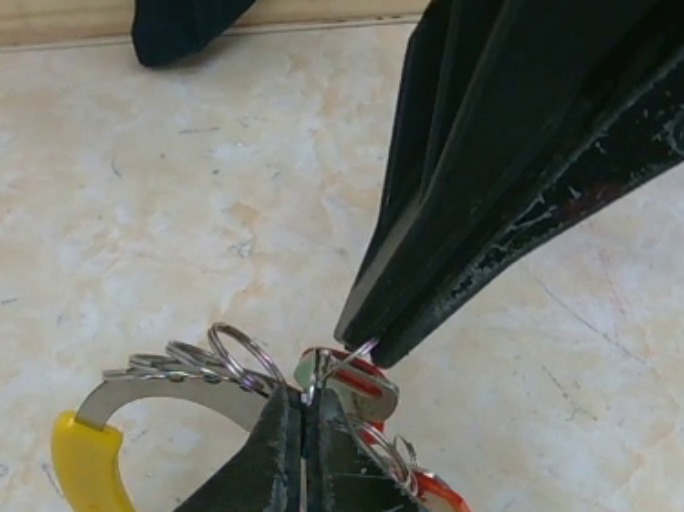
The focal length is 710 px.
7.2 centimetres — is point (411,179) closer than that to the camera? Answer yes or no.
no
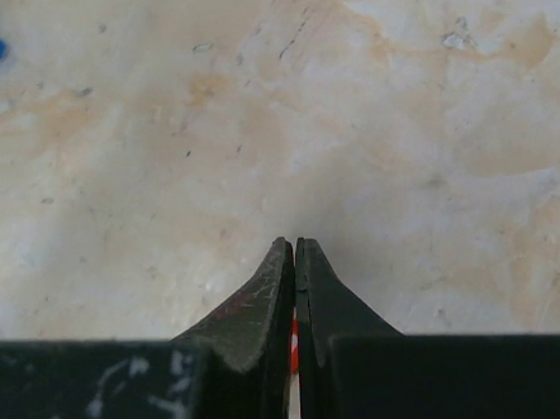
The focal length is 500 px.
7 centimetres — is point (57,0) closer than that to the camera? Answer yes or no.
no
